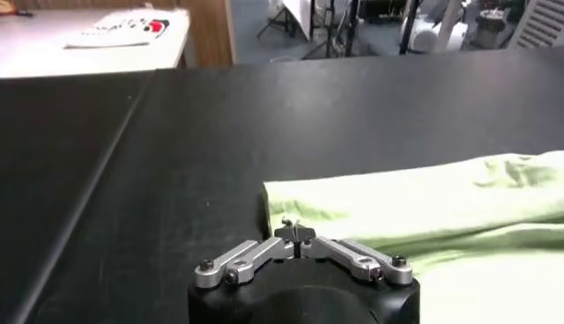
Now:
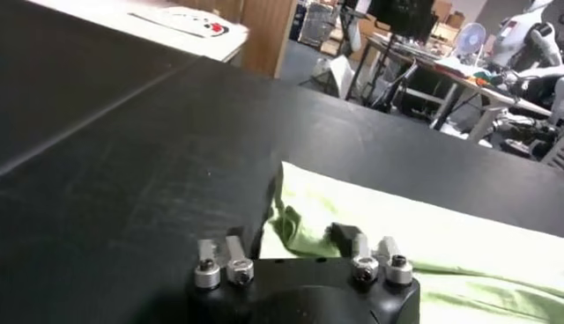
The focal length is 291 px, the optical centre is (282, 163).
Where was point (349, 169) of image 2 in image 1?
[327, 142]
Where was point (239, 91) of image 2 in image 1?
[203, 97]
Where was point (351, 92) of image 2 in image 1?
[313, 21]
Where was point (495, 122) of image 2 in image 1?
[464, 2]
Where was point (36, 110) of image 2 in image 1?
[38, 206]
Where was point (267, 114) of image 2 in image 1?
[237, 112]
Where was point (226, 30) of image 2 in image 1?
[166, 24]
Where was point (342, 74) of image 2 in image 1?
[298, 6]
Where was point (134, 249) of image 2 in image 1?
[174, 301]
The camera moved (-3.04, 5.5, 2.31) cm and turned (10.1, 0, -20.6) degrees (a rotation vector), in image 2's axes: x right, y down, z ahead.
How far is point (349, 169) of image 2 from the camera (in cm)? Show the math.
In image 1: (327, 142)
Lens distortion: small
With the camera's turn undone = (327, 142) rotated by (-10.1, 0, 20.6) degrees = (323, 210)
Shift in y = 210 − 169 = 41 px
Pixels from centre = 210 − 163 = 47 px
Depth = (focal length × move down − pixels from centre × move ahead) / shift = (291 × 5.5 − 47 × 2.31) / 41 = (1600.5 − 108.57) / 41 = 1491.93 / 41 = 36.4 cm
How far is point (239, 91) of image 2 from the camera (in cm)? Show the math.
In image 1: (203, 97)
Lens distortion: small
With the camera's turn undone = (203, 97) rotated by (-10.1, 0, 20.6) degrees = (224, 126)
Shift in y = 126 − 91 = 35 px
Pixels from centre = 126 − 163 = -37 px
Depth = (focal length × move down − pixels from centre × move ahead) / shift = (291 × 5.5 − (-37) × 2.31) / 35 = (1600.5 − (-85.47)) / 35 = 1685.97 / 35 = 48.2 cm
